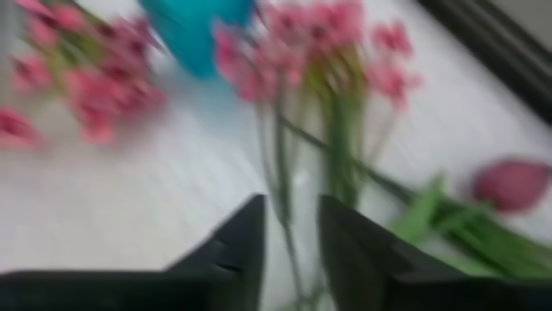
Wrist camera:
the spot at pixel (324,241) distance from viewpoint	10 cm.
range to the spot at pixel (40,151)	22 cm.
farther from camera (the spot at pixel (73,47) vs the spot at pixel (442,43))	The spot at pixel (442,43).
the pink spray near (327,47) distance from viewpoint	22 cm.
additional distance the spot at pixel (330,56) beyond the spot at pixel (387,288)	16 cm.
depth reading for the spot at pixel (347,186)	22 cm.
